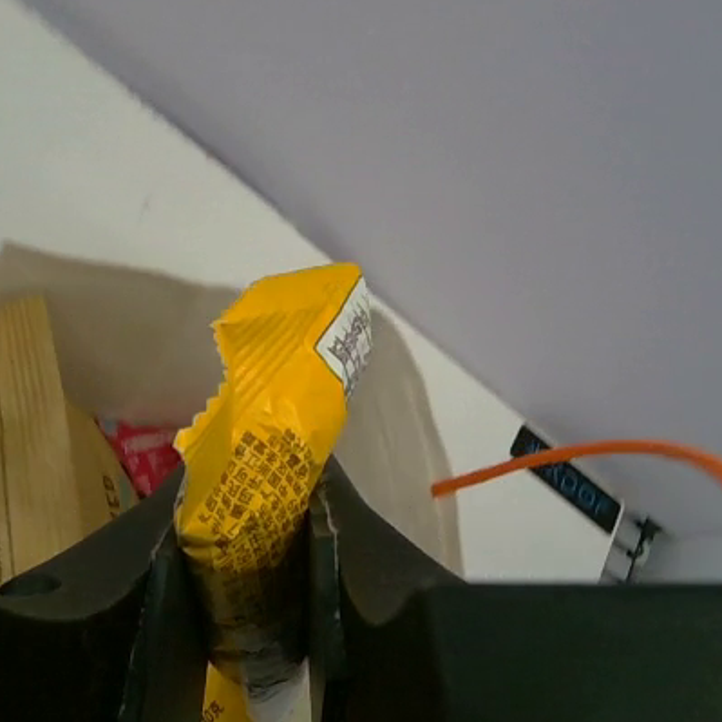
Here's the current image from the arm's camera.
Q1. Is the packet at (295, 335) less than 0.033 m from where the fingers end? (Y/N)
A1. N.

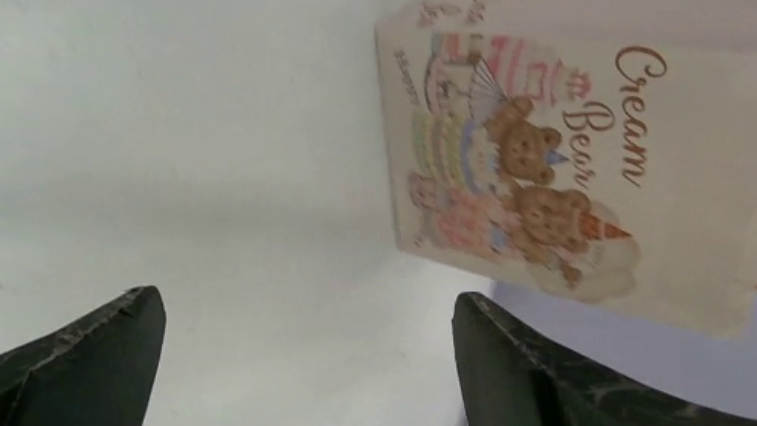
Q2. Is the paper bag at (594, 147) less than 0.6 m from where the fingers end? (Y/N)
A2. Y.

